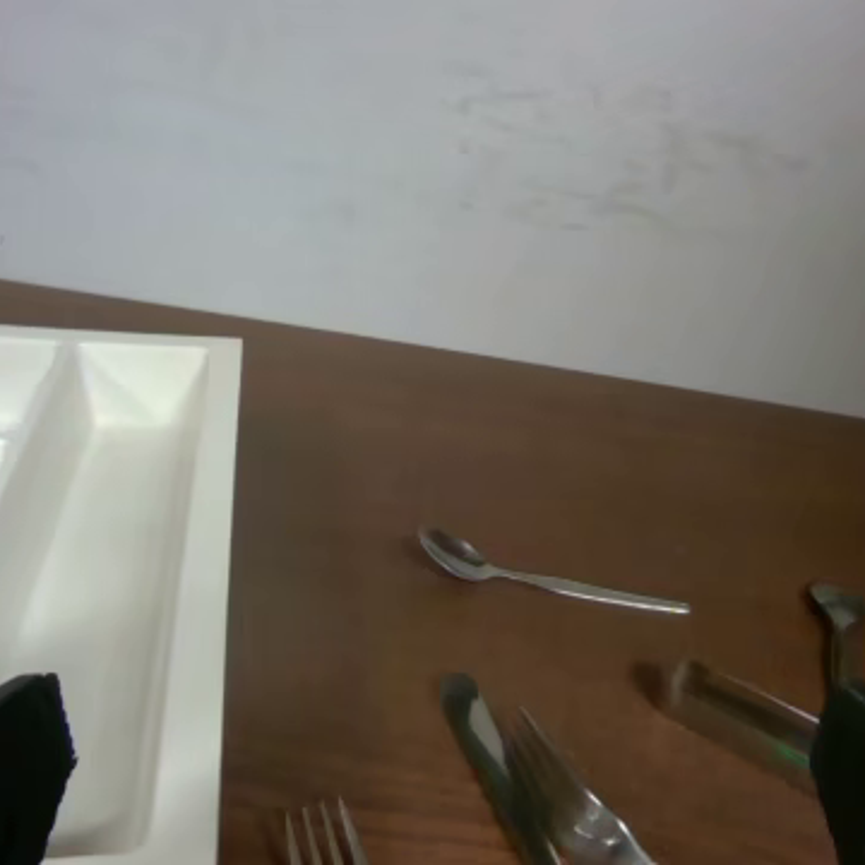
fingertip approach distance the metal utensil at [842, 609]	0.259 metres.
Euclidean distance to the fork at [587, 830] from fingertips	0.216 metres.
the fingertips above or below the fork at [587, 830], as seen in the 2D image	Above.
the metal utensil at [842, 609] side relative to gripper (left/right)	Right.
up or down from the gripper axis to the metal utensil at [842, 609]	Down.
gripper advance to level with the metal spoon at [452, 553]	0.261 metres.
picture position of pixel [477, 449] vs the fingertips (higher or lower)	Higher.
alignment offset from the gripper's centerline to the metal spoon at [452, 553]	Right by 0.008 metres and down by 0.150 metres.
